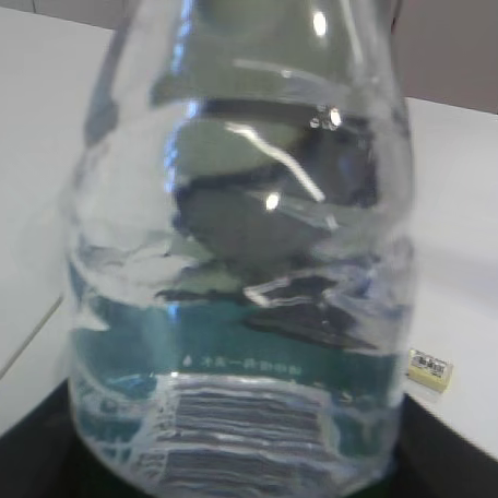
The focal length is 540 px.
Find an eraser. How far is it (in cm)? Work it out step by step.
Position in the image: (429, 369)
Edges: (422, 384), (433, 357)
Apparent size = sqrt((433 - 422)**2 + (384 - 357)**2) = 29 px
True size ~ 2.3 cm
Depth = focal length * true size / apparent size = 540 * 2.3 / 29 = 42.8 cm
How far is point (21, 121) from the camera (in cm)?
65.6
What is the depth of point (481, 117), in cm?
69.0
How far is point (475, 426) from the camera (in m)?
0.386
